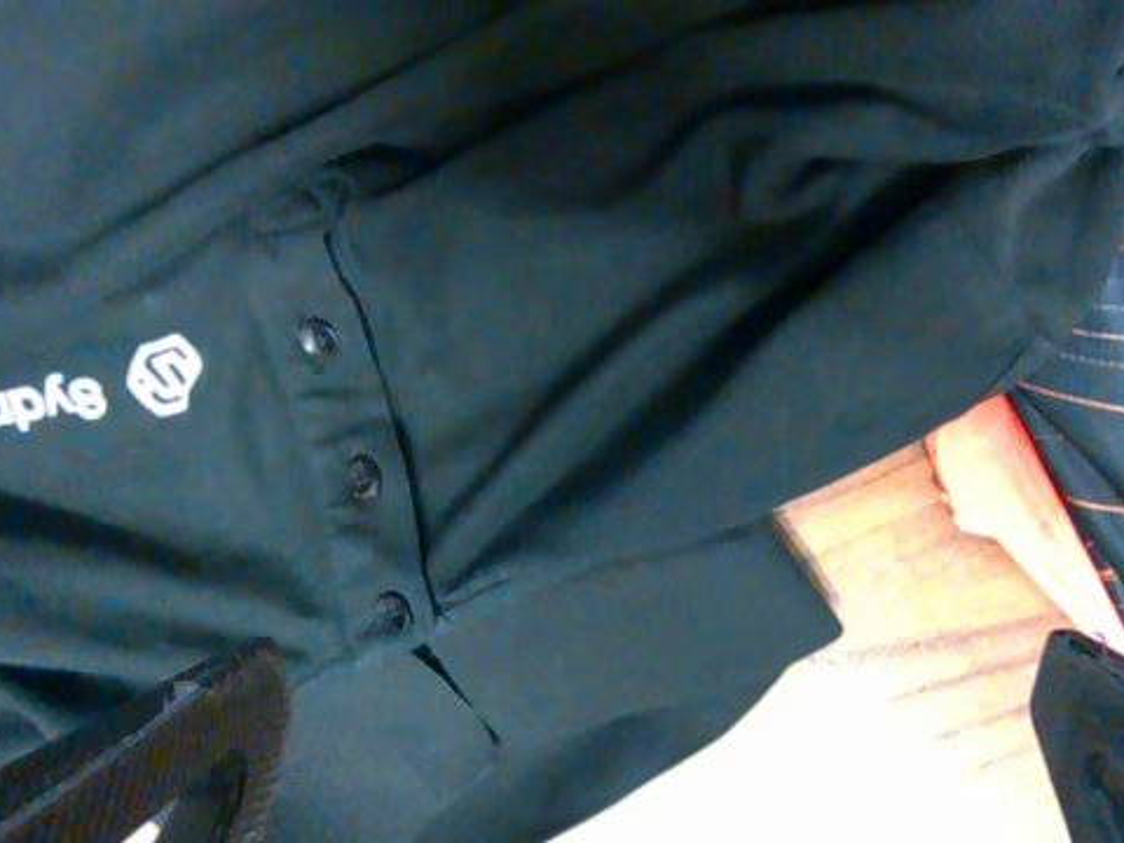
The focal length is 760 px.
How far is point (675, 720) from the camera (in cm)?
24.9
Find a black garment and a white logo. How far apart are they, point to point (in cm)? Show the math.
Black garment: pixel (485, 282), depth ≈ 23.0 cm
White logo: pixel (169, 361), depth ≈ 22.4 cm
Difference in the image plane ≈ 9.6 cm
Depth difference = 23.0 − 22.4 = 0.6 cm
Distance = √(difference in the image plane² + depth difference²) = √(9.6² + 0.6²) = 9.6 cm
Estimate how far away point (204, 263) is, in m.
0.222
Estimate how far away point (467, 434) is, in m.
0.235
